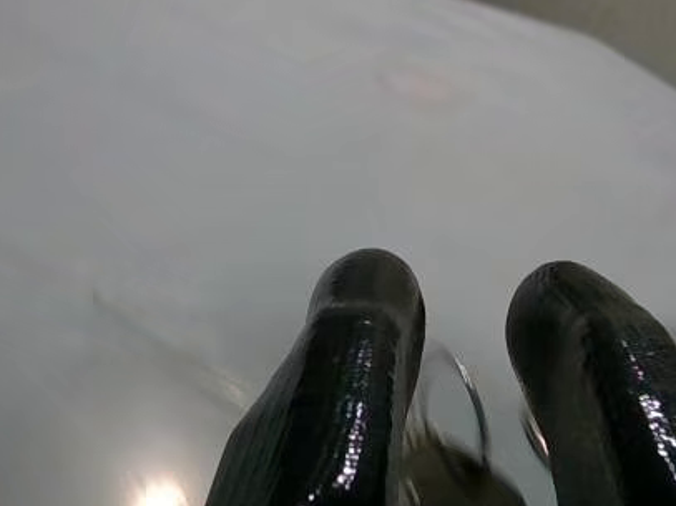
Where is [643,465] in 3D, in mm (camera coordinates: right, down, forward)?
(28, 19, 59)

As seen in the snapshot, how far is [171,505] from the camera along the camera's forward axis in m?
0.14

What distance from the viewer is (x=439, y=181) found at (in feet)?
0.98

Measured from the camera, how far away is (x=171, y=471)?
0.14 m

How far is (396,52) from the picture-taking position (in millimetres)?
468

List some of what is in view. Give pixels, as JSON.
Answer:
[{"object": "thin wire ring", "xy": [475, 403]}]

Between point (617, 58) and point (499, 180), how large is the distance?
21.83 inches

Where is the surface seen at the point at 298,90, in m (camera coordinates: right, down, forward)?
(-0.019, -0.083, 0.347)

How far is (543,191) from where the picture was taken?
325 mm

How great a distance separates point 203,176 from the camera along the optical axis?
244 millimetres

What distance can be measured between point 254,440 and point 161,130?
0.705 ft

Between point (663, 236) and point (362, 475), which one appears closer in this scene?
point (362, 475)

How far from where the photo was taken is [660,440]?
6.0 centimetres

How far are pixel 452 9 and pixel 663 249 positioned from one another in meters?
0.50

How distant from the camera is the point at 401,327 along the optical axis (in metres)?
0.08

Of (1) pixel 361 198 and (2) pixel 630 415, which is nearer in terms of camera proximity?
(2) pixel 630 415

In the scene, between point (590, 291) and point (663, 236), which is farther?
point (663, 236)

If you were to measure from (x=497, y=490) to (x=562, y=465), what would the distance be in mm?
73
